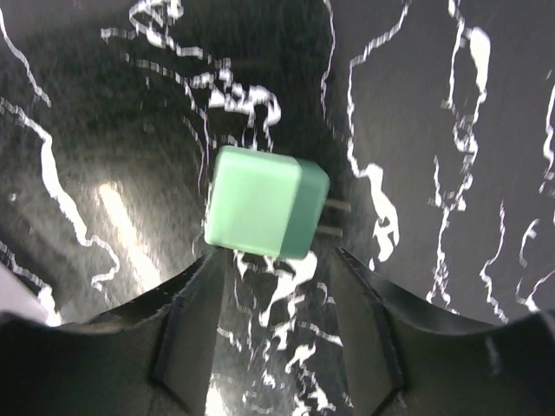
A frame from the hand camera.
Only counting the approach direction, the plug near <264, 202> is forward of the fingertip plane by 0.7 centimeters.
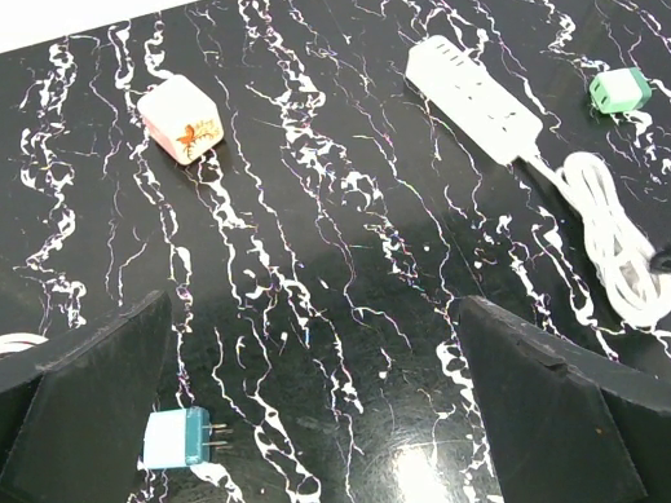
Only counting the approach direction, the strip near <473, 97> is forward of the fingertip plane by 36.7 centimeters.
